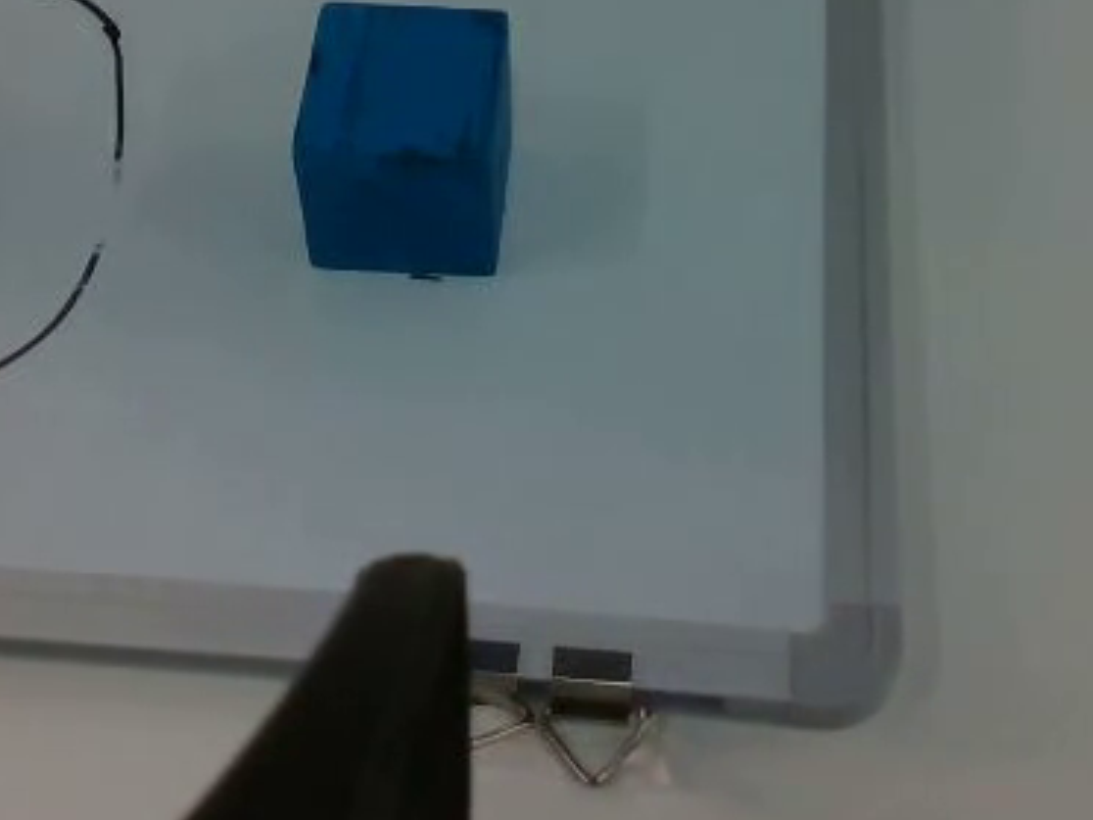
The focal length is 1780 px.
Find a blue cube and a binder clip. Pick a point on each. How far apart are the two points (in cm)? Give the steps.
Blue cube: at (403, 142), depth ~ 42.3 cm
Binder clip: at (592, 739), depth ~ 38.8 cm
Difference in the image plane ~ 13.7 cm
Depth difference = 42.3 - 38.8 = 3.5 cm
Distance = sqrt(difference in the image plane**2 + depth difference**2) = sqrt(13.7**2 + 3.5**2) = 14.1 cm
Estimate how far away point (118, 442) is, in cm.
43.3
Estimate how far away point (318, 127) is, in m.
0.427
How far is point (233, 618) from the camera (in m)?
0.403
